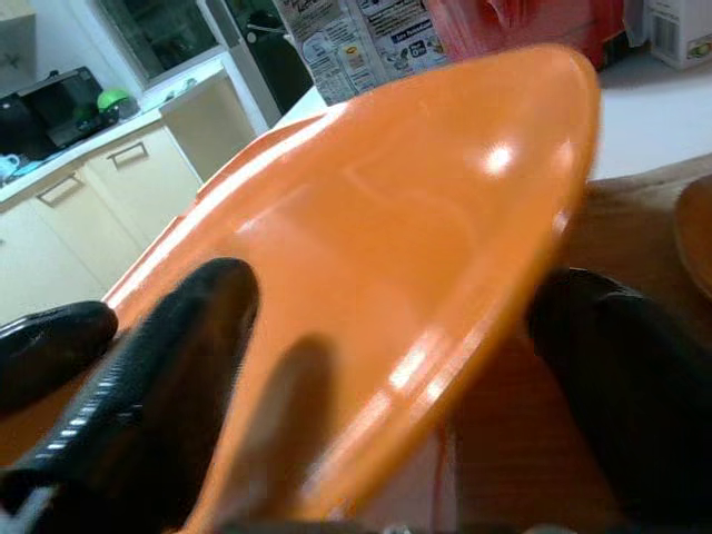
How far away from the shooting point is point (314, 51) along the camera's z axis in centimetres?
35.1

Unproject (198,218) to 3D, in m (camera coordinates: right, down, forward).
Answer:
(-0.081, -0.023, 0.232)

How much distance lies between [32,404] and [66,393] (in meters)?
0.010

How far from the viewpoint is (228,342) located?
8.5 centimetres

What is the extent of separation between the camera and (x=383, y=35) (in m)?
0.316

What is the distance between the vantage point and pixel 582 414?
0.267 ft

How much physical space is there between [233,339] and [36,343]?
0.119m

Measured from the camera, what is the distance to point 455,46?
0.824 ft

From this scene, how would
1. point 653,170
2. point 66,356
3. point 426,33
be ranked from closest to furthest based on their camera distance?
point 653,170
point 66,356
point 426,33

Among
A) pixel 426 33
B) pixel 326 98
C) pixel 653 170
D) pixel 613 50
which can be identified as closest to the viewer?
pixel 653 170

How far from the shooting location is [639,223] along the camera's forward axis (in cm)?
12.1

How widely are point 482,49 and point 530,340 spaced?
193 mm

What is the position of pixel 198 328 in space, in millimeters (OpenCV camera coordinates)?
(-25, 10, 72)

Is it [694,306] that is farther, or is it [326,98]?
[326,98]

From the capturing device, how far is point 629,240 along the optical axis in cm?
11.8

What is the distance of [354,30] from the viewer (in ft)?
1.063

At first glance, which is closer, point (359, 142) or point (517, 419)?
point (517, 419)

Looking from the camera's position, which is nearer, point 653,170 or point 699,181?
point 699,181

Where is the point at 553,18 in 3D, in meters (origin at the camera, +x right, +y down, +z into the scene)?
(0.094, -0.117, 0.214)

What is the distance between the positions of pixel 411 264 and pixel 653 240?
2.48 inches

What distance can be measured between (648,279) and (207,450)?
0.334ft

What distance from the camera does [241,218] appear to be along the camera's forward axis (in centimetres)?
20.9

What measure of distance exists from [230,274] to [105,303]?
15.6 cm
